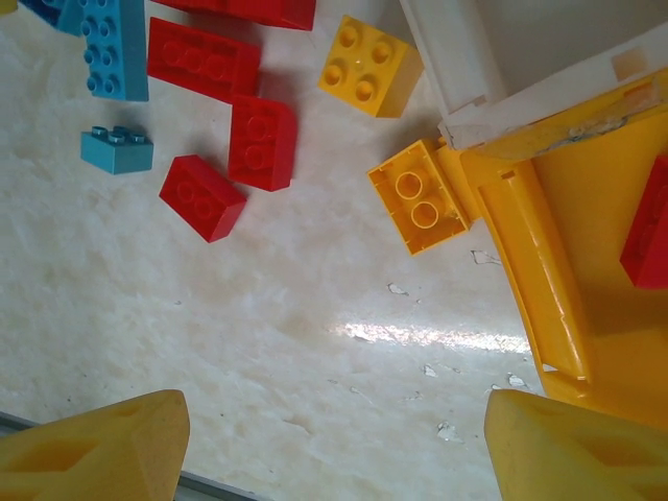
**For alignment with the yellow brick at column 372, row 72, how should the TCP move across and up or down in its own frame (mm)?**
You'd move 16mm to the right and 67mm up.

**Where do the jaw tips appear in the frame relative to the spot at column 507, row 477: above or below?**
The jaw tips appear above the spot at column 507, row 477 in the frame.

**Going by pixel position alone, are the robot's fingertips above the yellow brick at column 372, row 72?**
No.

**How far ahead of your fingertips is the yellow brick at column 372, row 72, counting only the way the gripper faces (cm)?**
Looks like 12.0cm.

